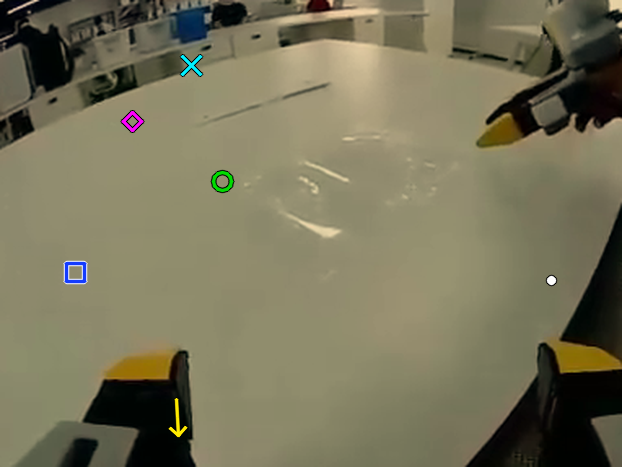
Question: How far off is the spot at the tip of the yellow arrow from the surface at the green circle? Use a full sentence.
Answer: The direct distance between the surface at the green circle and the spot at the tip of the yellow arrow works out to 0.348 m.

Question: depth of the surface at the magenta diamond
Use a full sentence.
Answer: The camera sees the surface at the magenta diamond at a depth of 0.670 m.

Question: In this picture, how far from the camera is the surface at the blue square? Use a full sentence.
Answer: The scene depth at the surface at the blue square is 0.292 m.

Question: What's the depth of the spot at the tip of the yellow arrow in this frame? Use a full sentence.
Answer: Relative to the camera, the spot at the tip of the yellow arrow sits at a depth of 0.076 m.

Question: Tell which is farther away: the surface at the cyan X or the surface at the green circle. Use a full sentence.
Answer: Measured from the camera, the farther of the surface at the cyan X and the surface at the green circle is the surface at the cyan X.

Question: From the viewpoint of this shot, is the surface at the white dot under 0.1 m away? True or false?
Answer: False.

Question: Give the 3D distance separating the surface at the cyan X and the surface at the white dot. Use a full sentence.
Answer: The distance of the surface at the cyan X from the surface at the white dot is about 2.726 m.

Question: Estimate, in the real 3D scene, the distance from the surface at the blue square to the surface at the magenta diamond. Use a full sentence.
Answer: As the crow flies, the surface at the blue square to the surface at the magenta diamond is 0.499 m.

